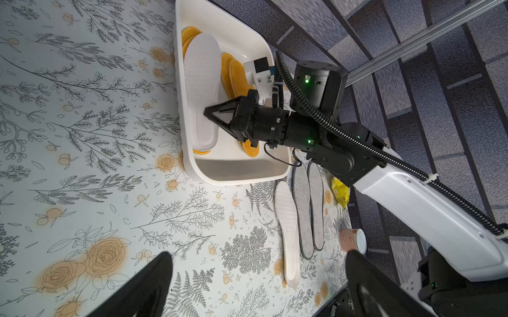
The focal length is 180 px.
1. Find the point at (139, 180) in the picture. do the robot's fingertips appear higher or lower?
Lower
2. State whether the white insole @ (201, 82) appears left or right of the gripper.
left
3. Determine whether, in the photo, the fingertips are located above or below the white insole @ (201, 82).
Below
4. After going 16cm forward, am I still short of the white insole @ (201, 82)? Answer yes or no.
Yes
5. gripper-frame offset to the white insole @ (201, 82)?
Left: 10.7cm, up: 5.3cm, forward: 31.2cm
